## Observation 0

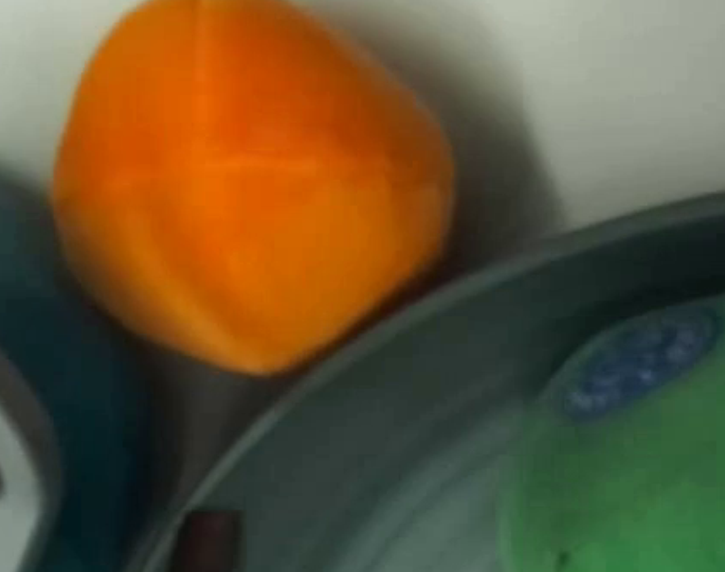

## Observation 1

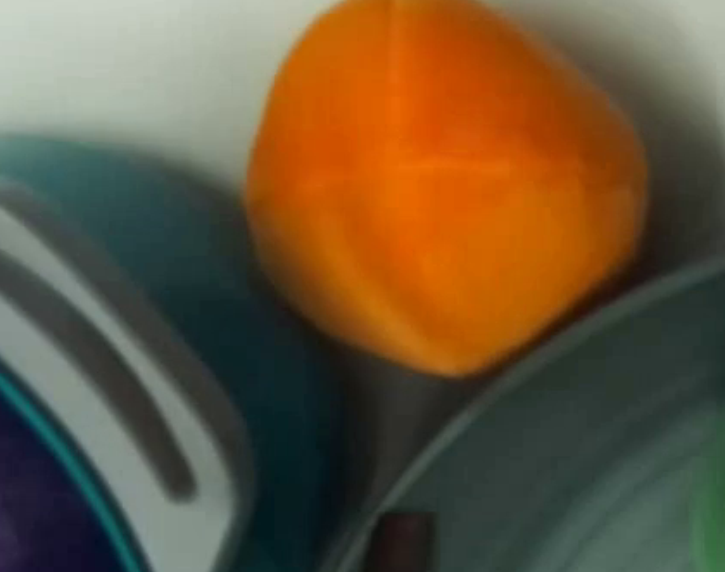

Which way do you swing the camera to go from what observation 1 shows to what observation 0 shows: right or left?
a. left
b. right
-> b
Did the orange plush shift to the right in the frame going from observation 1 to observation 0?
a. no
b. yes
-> a
